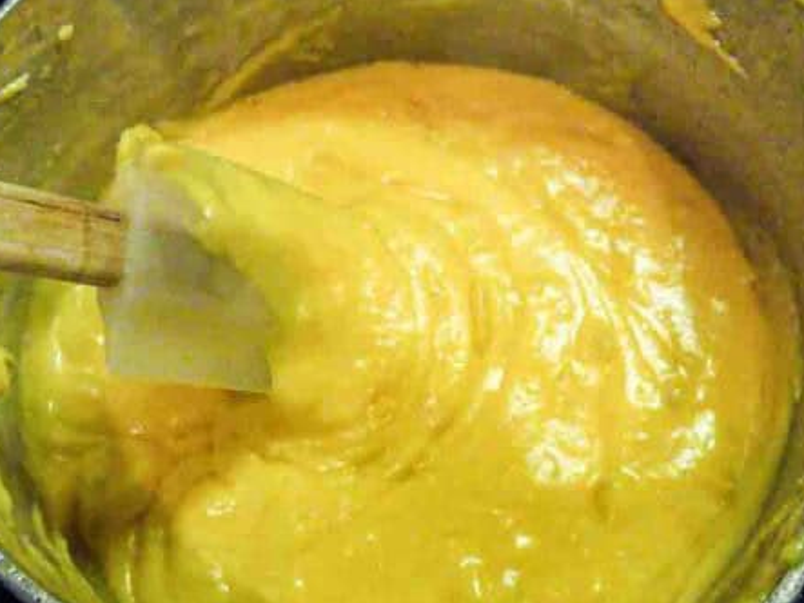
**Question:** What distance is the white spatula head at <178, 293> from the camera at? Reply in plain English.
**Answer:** The white spatula head at <178, 293> sits about 344 mm away.

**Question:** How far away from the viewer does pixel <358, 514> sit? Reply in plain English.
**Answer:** Depth: 363 mm.

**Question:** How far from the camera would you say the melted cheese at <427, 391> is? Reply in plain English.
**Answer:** 374 mm.

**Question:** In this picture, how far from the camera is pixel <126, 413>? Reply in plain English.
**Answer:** Around 379 mm.

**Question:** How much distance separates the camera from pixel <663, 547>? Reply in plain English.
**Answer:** Estimated at 354 mm.

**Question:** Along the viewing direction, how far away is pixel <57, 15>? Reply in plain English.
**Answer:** Maybe 366 mm.

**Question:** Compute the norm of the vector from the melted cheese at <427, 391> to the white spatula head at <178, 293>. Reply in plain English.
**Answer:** About 66 mm apart.

